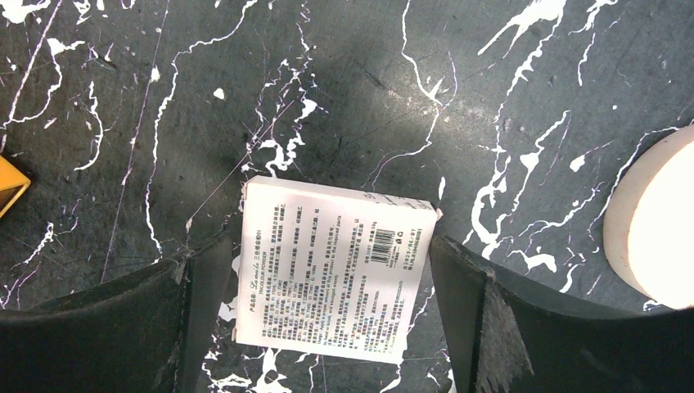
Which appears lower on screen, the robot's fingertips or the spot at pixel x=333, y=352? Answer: The spot at pixel x=333, y=352
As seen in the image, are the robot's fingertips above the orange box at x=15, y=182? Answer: No
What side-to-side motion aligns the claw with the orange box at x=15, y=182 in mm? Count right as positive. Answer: -129
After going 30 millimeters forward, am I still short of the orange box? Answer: No
